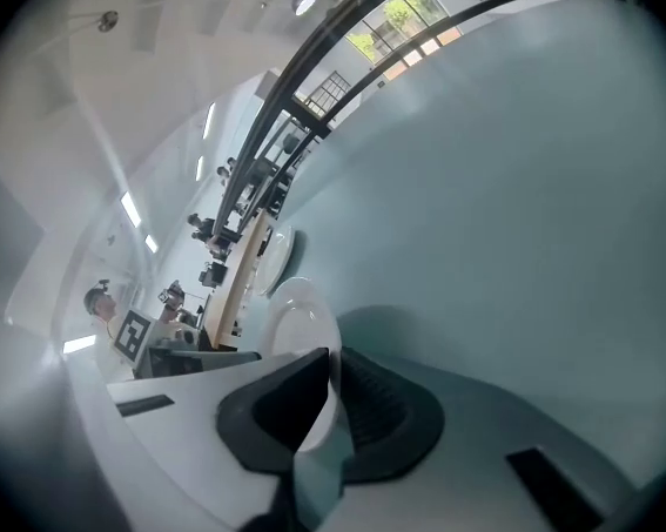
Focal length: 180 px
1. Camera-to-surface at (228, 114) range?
349.0 centimetres.
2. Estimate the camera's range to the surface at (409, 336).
10.5 centimetres.
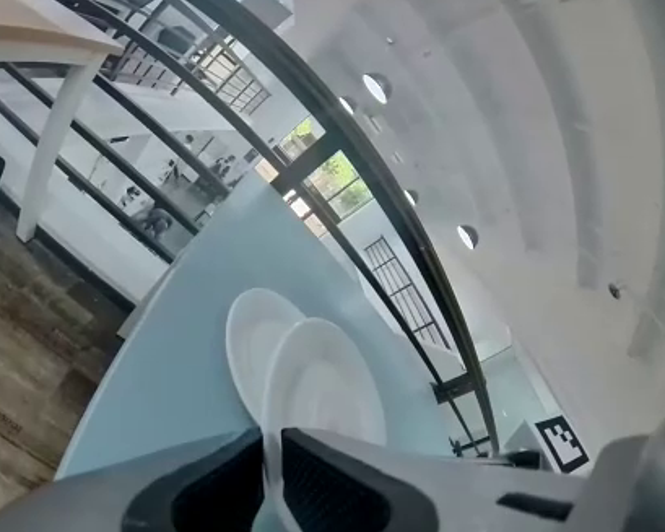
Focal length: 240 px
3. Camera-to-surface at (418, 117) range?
511.9 centimetres.
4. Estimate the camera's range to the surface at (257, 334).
19.6 centimetres.
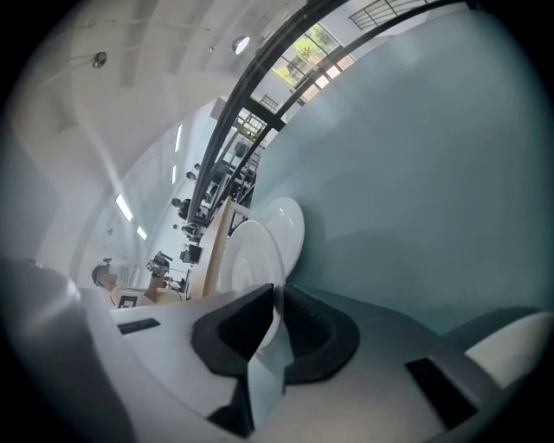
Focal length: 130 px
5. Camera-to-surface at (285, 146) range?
33.8 centimetres.
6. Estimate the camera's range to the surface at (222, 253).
73.6 centimetres.
